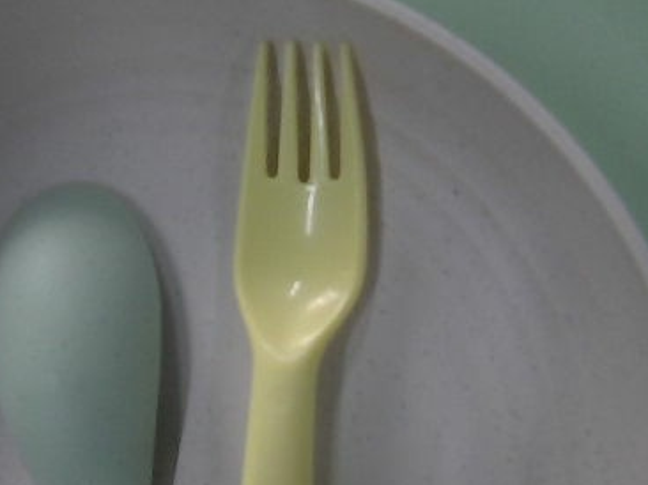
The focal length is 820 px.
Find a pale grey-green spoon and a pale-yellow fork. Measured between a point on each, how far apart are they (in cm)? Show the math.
Pale grey-green spoon: at (71, 354), depth ≈ 15.4 cm
Pale-yellow fork: at (285, 372), depth ≈ 15.6 cm
Offset across the image ≈ 4.0 cm
Depth offset = 15.6 − 15.4 = 0.2 cm
Straight-line distance = √(offset across the image² + depth offset²) = √(4.0² + 0.2²) = 4.0 cm
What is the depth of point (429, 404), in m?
0.159
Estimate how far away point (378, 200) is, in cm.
15.5
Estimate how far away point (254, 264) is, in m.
0.157
